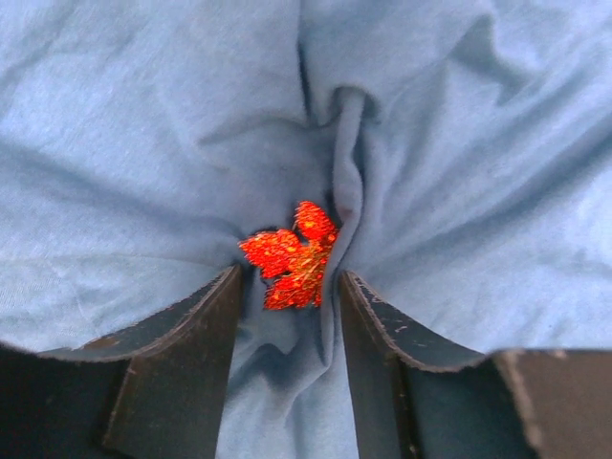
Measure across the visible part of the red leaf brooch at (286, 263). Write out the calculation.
Physical span: about 3.1 cm
Edge pixels: (261, 274), (333, 244)
Apparent span = sqrt((333 - 261)^2 + (274 - 244)^2) = 78 px
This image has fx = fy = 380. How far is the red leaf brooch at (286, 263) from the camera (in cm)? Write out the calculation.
Distance from the camera = focal length * physical span / apparent span = 380 * 3.1 / 78 = 15.1 cm
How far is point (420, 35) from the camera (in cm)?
13.0
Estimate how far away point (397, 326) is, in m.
0.088
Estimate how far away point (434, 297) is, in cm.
16.5
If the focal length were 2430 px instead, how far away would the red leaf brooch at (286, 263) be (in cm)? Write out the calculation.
Distance from the camera = focal length * physical span / apparent span = 2430 * 3.1 / 78 = 96.6 cm
